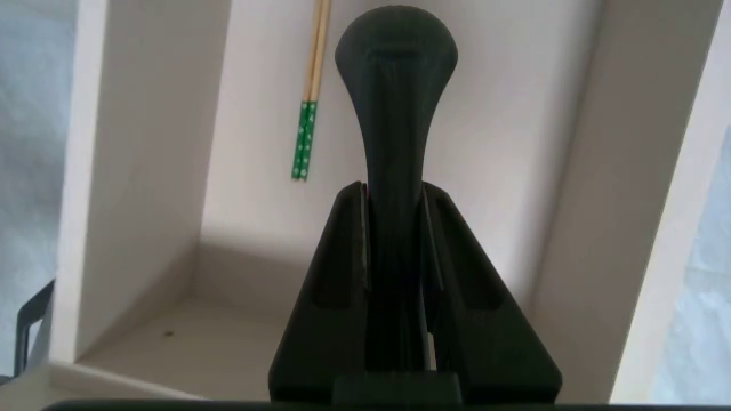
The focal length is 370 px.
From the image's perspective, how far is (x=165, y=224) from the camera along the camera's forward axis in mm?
314

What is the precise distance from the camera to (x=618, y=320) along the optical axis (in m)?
0.253

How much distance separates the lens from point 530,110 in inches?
13.27

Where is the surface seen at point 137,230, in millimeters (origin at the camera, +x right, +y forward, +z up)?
(-172, 283, -20)

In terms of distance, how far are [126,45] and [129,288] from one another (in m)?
0.176

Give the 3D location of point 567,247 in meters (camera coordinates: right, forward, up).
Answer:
(0.175, 0.321, -0.037)

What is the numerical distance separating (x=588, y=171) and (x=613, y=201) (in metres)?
0.042

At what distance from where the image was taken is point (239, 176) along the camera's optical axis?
1.192 feet

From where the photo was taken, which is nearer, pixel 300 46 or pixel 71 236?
pixel 71 236

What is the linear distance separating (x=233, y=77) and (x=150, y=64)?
9.5 centimetres

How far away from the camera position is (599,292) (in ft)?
0.905

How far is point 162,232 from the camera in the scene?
315mm

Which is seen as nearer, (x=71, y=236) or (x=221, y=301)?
(x=71, y=236)

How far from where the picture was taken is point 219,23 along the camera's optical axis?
33.3cm

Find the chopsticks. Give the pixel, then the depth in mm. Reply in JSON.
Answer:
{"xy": [311, 91], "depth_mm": 348}

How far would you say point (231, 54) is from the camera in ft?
1.144

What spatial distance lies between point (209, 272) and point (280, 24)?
24.8cm
